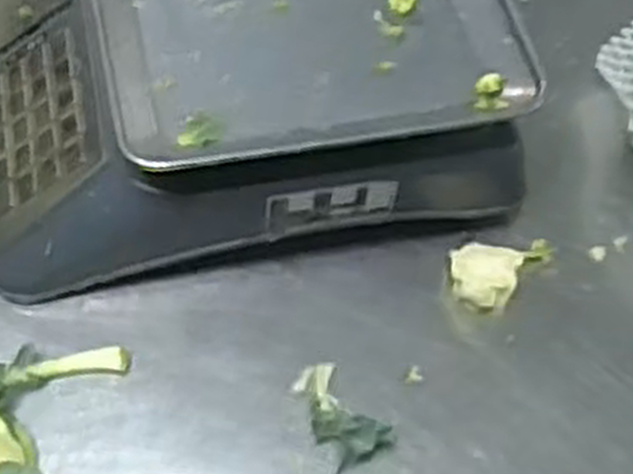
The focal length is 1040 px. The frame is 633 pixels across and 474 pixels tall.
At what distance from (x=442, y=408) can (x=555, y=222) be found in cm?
15.3

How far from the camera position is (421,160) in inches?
23.77

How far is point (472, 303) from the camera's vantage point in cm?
63.5

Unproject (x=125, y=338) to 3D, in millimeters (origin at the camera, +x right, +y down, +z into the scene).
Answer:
(-115, 61, 612)

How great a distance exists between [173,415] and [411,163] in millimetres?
199

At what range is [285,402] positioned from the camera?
23.76 inches

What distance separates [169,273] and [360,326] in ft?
0.397

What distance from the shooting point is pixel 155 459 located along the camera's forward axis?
1.897ft

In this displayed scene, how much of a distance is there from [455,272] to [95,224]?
0.713 feet

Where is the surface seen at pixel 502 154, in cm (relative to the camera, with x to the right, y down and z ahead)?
(10.6, -4.8, 62.5)

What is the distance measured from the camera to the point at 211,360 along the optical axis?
2.001ft

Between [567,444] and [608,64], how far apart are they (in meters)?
0.259

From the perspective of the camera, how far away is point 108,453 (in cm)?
57.7

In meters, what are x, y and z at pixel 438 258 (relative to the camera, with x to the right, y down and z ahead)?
(0.073, 0.013, 0.656)

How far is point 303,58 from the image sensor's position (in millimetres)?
610

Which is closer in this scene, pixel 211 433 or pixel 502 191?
pixel 211 433

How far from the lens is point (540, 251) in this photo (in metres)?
0.659

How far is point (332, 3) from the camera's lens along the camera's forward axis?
629 millimetres

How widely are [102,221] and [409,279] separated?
0.193m
